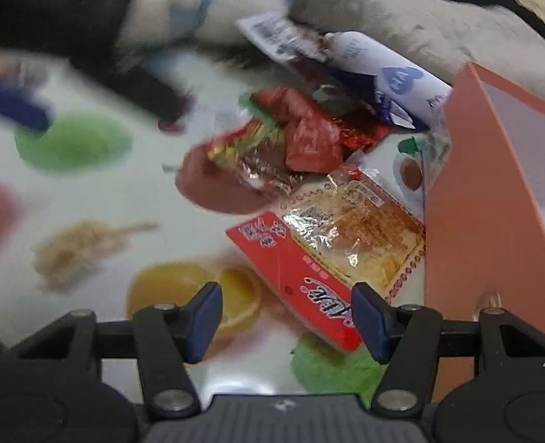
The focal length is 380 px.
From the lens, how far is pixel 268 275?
0.23 meters

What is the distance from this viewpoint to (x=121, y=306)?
20.2 cm

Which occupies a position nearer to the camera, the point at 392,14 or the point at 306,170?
the point at 306,170

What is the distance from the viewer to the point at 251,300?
8.95 inches

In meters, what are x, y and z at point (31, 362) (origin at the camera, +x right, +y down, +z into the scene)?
(-0.048, 0.028, 0.061)

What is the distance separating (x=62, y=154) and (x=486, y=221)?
1.007ft

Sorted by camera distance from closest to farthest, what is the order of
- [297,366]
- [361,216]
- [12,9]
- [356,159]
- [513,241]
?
[12,9], [513,241], [297,366], [361,216], [356,159]

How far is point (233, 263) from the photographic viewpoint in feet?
0.80

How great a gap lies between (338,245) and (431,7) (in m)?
0.61

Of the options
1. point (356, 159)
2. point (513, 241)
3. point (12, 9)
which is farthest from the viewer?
point (356, 159)

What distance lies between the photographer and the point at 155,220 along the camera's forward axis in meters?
0.25

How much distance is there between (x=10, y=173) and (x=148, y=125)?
13.1cm

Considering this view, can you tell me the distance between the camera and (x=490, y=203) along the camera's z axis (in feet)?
0.66

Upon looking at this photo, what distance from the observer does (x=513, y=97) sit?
32.2 centimetres

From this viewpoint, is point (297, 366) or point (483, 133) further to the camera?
point (483, 133)

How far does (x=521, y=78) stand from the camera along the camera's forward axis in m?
0.50

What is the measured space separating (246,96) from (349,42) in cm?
17.4

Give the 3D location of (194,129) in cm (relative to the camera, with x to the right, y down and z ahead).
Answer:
(-7.1, -8.2, 33.1)

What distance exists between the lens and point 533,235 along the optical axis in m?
0.14

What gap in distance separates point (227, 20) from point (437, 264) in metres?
0.35

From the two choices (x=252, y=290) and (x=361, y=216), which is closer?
(x=252, y=290)

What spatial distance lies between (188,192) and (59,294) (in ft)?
0.40

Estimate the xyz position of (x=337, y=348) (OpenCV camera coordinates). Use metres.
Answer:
(0.037, 0.073, 0.209)
